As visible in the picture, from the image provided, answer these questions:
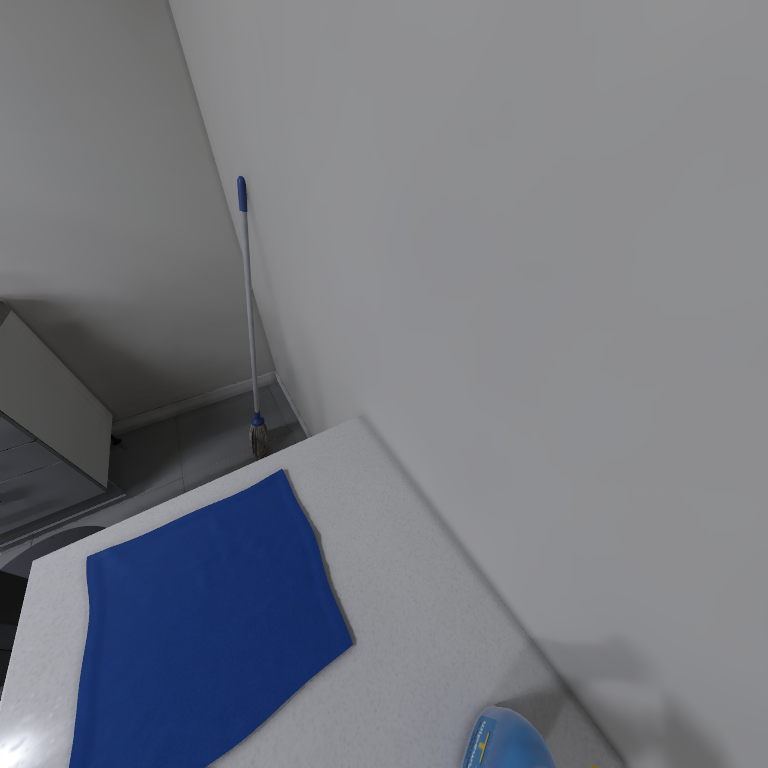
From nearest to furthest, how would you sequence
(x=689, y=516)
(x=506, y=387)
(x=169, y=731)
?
(x=689, y=516), (x=506, y=387), (x=169, y=731)

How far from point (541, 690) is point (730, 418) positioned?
44.9 cm

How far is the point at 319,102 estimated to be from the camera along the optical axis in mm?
393

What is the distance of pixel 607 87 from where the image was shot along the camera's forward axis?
153 millimetres

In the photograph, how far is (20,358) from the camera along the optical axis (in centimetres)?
109.8

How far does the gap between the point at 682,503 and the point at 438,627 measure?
38.2 cm

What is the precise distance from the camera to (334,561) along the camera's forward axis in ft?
1.54

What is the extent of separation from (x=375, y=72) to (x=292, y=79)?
0.824 ft

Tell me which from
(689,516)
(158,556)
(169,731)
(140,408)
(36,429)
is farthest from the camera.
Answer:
(140,408)

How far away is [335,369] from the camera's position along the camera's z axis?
775mm

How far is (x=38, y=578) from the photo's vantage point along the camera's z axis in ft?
1.43

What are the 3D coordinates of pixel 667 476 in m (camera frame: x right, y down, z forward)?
(0.200, 0.065, 0.193)

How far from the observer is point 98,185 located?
3.571ft

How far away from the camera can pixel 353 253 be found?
1.510 feet

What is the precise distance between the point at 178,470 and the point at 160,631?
142.6cm

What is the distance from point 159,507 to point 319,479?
0.30 metres

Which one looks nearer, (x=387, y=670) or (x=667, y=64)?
(x=667, y=64)

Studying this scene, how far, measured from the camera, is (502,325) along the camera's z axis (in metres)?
0.26

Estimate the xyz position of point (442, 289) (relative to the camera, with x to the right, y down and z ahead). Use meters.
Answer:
(0.067, -0.109, 0.315)

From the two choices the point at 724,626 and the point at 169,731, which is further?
the point at 169,731

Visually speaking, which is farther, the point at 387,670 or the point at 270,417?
the point at 270,417

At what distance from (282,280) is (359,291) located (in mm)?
575

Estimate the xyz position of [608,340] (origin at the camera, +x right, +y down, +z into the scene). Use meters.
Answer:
(0.160, -0.031, 0.195)
